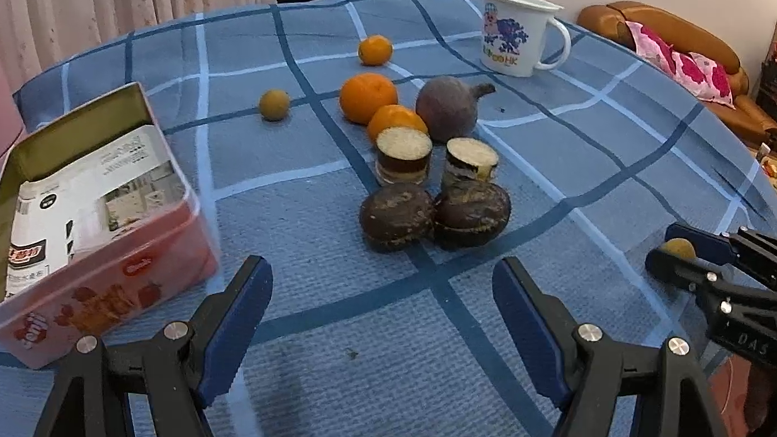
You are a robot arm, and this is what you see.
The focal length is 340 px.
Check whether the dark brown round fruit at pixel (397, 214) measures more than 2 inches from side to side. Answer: no
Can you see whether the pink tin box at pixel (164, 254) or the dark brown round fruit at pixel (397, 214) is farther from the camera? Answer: the dark brown round fruit
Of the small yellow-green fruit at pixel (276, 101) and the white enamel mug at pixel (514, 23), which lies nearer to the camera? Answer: The small yellow-green fruit.
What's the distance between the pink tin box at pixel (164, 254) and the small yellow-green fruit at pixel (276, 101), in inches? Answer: 6.8 inches
